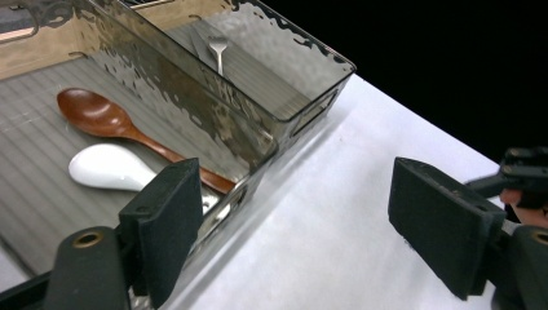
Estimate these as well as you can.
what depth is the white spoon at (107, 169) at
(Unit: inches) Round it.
About 9 inches.

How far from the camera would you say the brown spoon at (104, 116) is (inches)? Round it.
About 10 inches.

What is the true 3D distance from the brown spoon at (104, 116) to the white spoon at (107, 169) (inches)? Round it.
About 2 inches.

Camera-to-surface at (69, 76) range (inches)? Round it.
About 11 inches.

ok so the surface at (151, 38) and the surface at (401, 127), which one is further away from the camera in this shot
The surface at (401, 127).

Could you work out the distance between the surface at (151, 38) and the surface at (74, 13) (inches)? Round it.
About 4 inches.

